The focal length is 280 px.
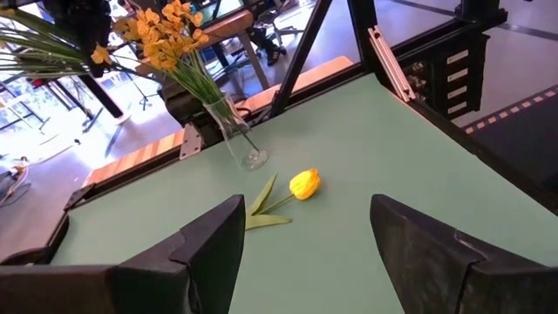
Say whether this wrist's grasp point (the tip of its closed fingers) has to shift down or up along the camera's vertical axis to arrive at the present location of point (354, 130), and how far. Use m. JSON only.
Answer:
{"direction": "up", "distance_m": 0.068}

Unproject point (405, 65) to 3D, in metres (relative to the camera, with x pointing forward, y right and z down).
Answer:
(0.576, 0.254, -0.193)

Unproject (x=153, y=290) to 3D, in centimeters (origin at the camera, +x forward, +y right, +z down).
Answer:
(4.6, -2.1, 2.1)

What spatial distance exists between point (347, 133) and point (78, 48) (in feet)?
1.335

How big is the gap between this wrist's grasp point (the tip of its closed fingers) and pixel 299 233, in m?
0.274

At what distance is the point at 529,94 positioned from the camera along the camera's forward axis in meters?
1.474

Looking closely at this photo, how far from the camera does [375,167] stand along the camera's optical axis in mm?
404

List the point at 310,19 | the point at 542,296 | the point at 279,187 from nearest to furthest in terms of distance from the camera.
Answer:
1. the point at 542,296
2. the point at 279,187
3. the point at 310,19

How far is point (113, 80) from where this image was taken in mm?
3635

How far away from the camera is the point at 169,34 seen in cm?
34.2

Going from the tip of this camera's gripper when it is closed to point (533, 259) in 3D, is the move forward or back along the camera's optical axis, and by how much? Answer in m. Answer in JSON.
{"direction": "forward", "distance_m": 0.144}

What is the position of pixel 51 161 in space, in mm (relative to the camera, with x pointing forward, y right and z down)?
(3344, -2764, 25)

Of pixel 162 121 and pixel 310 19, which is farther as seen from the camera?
pixel 162 121

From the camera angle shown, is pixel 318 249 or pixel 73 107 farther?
pixel 73 107

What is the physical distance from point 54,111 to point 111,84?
3.319 feet

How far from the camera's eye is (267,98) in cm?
68.8

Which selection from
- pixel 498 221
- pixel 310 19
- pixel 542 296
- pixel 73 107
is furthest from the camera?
pixel 73 107

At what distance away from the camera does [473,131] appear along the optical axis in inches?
55.25

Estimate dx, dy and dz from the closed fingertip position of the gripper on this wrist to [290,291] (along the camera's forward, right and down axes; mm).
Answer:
(210, 0, 131)

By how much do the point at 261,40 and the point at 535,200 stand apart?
10.626ft

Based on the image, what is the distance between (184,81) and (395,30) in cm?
277.7

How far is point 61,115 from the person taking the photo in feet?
12.850

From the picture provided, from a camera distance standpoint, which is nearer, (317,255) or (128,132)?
(317,255)

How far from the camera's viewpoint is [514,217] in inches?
11.22

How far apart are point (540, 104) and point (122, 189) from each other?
5.971 feet

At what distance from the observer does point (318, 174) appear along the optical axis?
43.4 cm

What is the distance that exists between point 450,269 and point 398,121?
430 millimetres
